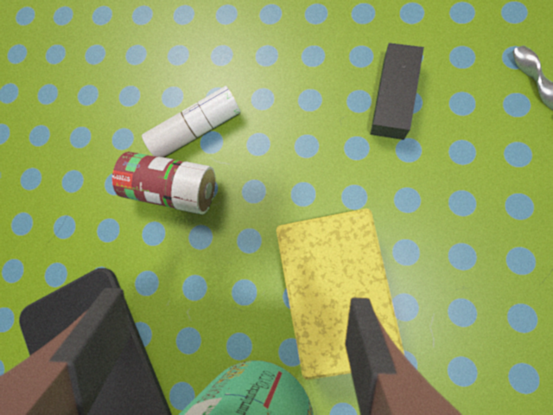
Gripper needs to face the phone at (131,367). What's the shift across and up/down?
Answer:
8.6 cm to the left, 12.0 cm down
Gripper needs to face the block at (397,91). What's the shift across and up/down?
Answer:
9.0 cm to the right, 5.0 cm up
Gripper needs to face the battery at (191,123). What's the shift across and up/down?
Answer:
5.0 cm to the left, 2.8 cm up
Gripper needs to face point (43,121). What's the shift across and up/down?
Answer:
17.7 cm to the left, 2.4 cm up
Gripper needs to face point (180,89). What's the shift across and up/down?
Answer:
6.6 cm to the left, 4.8 cm up
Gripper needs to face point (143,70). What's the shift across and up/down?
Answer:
9.7 cm to the left, 6.2 cm up
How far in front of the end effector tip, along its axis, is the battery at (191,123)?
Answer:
Around 17.4 cm
